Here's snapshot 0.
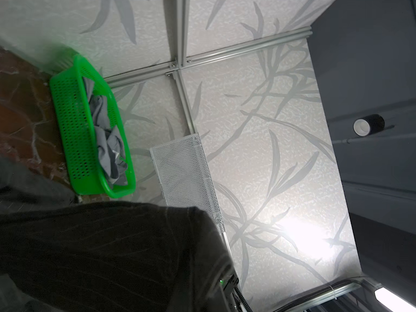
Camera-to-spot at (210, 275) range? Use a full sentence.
The camera depth at the spot at (210, 275) is 72 mm.
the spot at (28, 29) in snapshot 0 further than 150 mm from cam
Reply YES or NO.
YES
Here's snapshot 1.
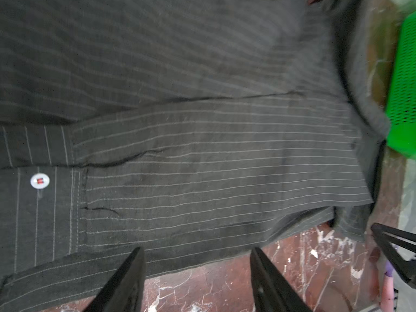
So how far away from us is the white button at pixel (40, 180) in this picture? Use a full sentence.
The distance between the lens and the white button at pixel (40, 180) is 140 mm.
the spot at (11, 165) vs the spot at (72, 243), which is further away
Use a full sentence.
Of the pair the spot at (11, 165) and the spot at (72, 243), the one farther out is the spot at (72, 243).
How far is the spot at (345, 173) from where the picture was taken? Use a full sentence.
Along the camera's viewing axis, the spot at (345, 173) is 340 mm out.
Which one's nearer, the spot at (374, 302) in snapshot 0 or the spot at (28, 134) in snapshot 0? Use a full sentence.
In the depth comparison of the spot at (374, 302) in snapshot 0 and the spot at (28, 134) in snapshot 0, the closer one is the spot at (28, 134) in snapshot 0.
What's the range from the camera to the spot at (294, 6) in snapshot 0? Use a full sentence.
The spot at (294, 6) in snapshot 0 has a depth from the camera of 615 mm.
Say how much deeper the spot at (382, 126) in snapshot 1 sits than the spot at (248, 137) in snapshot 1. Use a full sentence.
Along the viewing axis, the spot at (382, 126) in snapshot 1 lies beyond the spot at (248, 137) in snapshot 1 by 147 mm.
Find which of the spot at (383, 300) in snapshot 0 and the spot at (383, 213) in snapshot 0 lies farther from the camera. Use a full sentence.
Between the spot at (383, 300) in snapshot 0 and the spot at (383, 213) in snapshot 0, the object deeper in the scene is the spot at (383, 213) in snapshot 0.
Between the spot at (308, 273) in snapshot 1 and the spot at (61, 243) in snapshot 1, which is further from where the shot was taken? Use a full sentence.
Of the two, the spot at (61, 243) in snapshot 1 and the spot at (308, 273) in snapshot 1, the farther is the spot at (308, 273) in snapshot 1.
